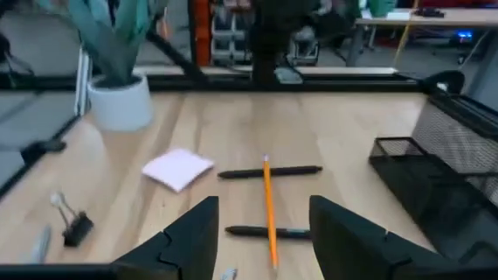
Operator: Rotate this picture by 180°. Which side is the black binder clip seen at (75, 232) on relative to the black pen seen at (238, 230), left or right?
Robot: right
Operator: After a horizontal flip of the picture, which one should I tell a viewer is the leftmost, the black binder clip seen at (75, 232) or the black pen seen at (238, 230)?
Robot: the black pen
